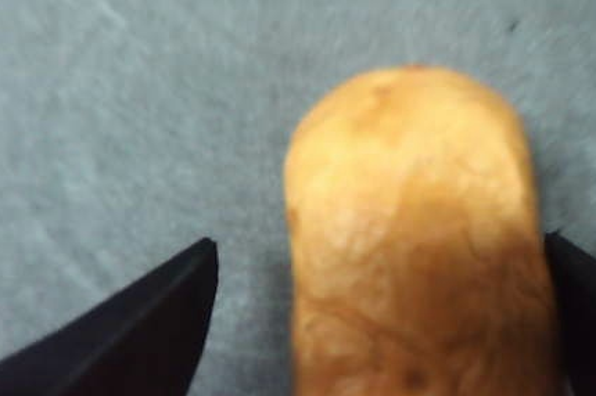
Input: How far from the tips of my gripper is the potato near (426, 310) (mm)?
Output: 28 millimeters
